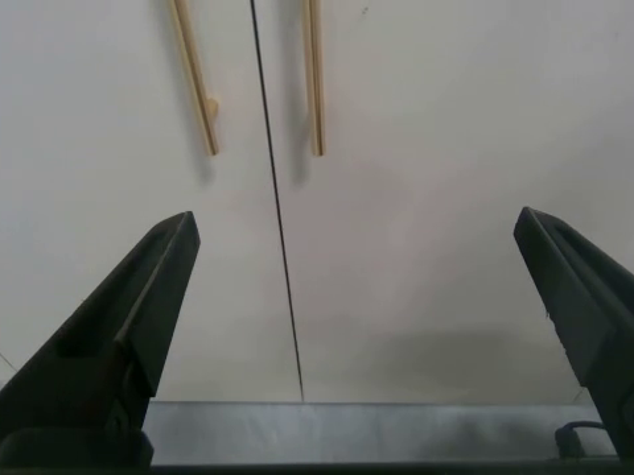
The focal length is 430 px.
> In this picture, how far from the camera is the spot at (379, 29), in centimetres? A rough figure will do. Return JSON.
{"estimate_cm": 28}
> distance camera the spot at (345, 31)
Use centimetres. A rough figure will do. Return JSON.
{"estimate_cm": 28}
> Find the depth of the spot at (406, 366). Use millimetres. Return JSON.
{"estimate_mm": 583}
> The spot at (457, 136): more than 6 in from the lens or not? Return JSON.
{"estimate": true}
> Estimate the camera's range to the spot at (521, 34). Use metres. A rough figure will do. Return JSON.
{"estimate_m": 0.28}
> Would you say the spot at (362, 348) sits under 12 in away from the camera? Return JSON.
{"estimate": false}
